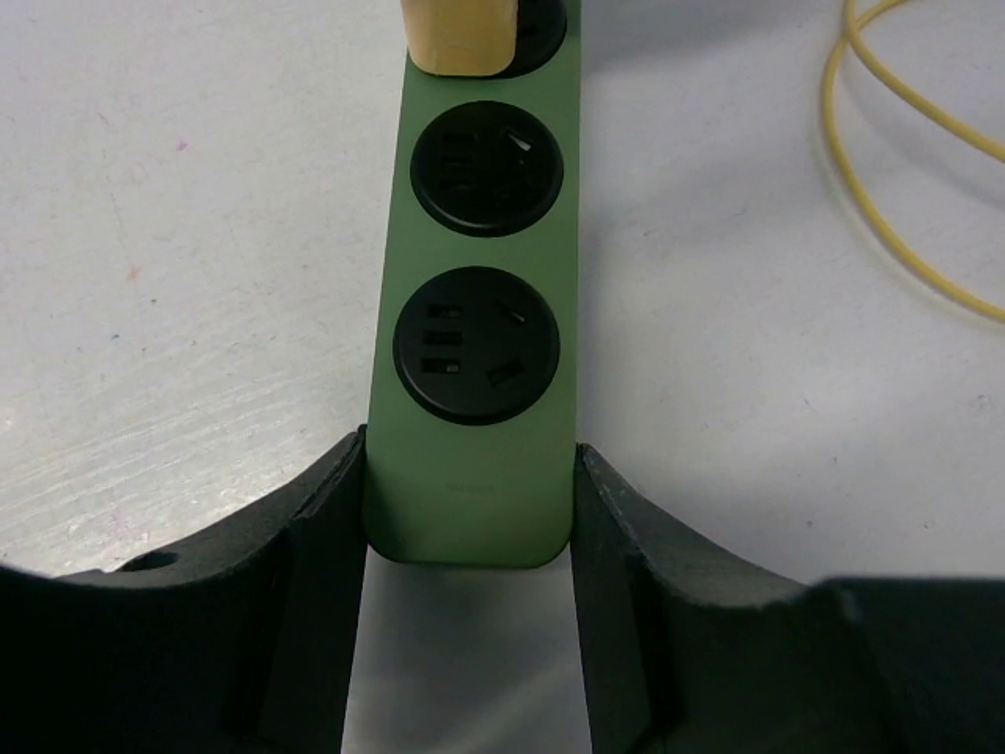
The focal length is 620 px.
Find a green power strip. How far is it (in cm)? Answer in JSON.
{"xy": [471, 236], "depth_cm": 14.1}
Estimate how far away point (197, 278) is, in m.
0.170
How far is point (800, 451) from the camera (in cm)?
16.4
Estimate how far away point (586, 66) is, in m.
0.193
